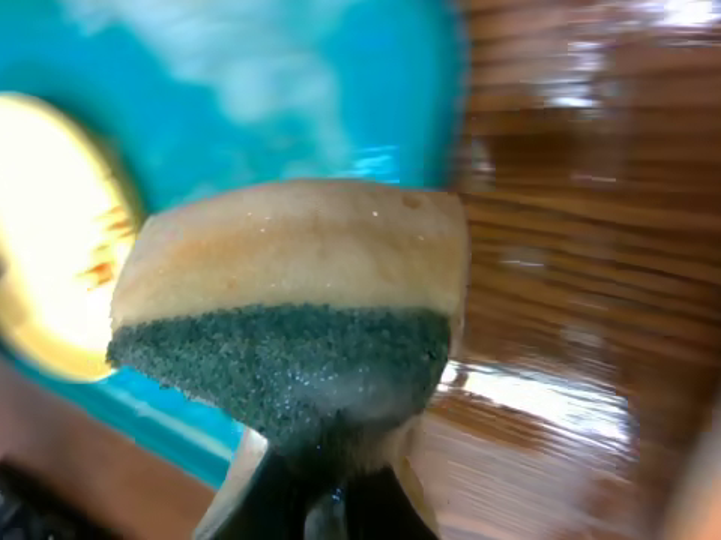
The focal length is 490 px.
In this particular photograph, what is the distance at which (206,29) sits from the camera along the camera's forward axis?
21.6 cm

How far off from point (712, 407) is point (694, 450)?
0.75 inches

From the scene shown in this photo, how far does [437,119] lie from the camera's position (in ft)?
0.601

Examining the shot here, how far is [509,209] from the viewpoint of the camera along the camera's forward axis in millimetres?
186

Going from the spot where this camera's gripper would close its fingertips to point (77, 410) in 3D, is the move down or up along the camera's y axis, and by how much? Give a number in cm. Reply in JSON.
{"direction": "down", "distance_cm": 8.6}

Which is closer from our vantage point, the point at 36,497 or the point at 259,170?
the point at 259,170

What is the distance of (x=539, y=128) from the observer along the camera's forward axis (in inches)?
6.81

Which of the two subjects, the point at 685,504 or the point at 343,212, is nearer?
the point at 343,212

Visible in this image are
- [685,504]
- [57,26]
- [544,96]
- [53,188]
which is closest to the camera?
[544,96]

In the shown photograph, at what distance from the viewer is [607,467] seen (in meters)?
0.202

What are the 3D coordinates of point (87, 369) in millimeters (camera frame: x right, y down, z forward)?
(-199, 73, 341)

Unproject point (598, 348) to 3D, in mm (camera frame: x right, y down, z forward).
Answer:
(89, 29, 189)

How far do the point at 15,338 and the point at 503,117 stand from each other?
0.395 m

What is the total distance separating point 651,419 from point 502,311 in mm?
65

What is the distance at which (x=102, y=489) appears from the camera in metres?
0.427

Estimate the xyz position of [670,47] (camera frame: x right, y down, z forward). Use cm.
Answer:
(9.2, -6.6, 15.0)

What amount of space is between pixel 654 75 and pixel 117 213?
26.5 centimetres

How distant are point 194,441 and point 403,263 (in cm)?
30.0

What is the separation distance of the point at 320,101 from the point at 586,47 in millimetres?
98

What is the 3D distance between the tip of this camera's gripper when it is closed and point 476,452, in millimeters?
155

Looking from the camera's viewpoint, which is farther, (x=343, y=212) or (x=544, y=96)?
(x=544, y=96)

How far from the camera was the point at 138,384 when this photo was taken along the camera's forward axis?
0.338 metres

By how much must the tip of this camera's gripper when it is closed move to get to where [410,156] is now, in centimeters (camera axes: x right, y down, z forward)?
(2.7, -7.9, 9.7)

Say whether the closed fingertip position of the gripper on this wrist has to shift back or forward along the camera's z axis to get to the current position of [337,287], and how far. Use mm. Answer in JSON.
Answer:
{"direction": "back", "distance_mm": 19}

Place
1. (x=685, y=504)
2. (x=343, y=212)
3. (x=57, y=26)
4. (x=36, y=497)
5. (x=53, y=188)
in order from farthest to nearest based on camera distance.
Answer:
(x=36, y=497) → (x=53, y=188) → (x=57, y=26) → (x=685, y=504) → (x=343, y=212)

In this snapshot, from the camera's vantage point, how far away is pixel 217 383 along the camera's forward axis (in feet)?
0.247

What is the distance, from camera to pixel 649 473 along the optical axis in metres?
0.194
